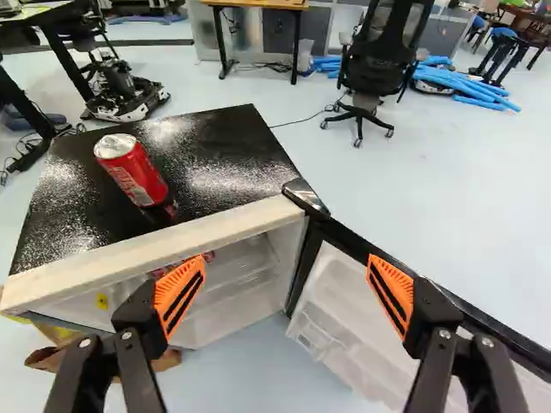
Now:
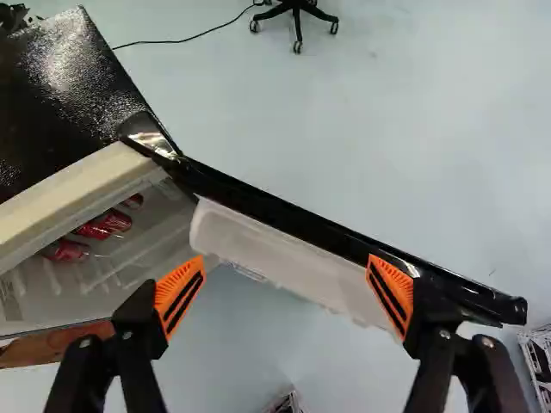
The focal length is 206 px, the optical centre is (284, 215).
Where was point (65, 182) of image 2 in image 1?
[244, 214]
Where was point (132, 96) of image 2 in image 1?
[289, 167]
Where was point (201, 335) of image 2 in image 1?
[227, 396]
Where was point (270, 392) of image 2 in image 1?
out of view
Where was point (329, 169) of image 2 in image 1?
[380, 246]
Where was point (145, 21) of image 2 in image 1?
hidden
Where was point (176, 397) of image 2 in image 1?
out of view
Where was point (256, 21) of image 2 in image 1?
[326, 122]
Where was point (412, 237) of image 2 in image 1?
hidden
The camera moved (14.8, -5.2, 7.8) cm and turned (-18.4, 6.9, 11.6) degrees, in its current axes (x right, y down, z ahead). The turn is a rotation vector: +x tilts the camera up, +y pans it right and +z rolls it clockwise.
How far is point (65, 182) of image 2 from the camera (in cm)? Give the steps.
Same point in image 1: (244, 214)
Lens distortion: too large to triangulate
Depth ≈ 24.2 cm
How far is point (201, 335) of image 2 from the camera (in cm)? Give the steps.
Same point in image 1: (227, 396)
Lens distortion: small
With the camera's turn undone = (227, 396) rotated by (18.4, -6.9, -11.6) degrees = (239, 313)
Parallax in x = 239 - 201 = 38 px
Pixels from centre = 239 - 284 = -45 px
Depth = (focal length · move right - pixels from centre · move ahead) / parallax = (206 · 14.8 - (-45) · 7.8) / 38 = (3048.8 - (-351)) / 38 = 3399.8 / 38 = 89.5 cm
